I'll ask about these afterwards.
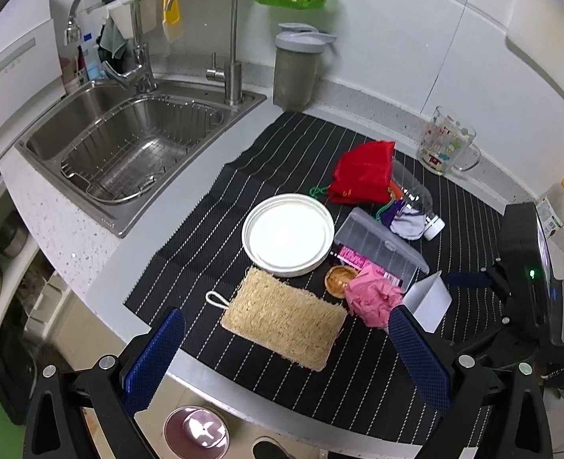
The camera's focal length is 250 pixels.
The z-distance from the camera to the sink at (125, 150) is 50.8 centimeters.
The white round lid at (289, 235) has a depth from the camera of 25.8 centimeters.
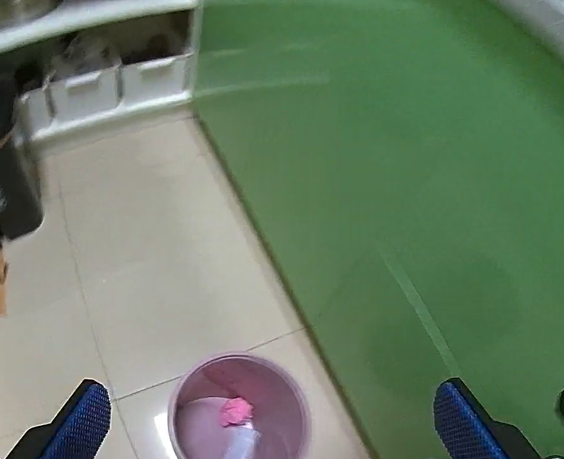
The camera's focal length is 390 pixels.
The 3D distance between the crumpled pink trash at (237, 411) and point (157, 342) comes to 26.4 centimeters.
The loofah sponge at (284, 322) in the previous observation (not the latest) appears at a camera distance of 20.0 centimeters.
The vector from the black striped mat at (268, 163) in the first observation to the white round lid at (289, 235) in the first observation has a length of 13.2 centimeters.
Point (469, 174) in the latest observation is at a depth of 36.4 centimeters.
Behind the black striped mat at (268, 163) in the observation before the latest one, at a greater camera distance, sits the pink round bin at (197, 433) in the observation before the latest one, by 27.3 centimeters.
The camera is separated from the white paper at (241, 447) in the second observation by 60.9 centimeters.
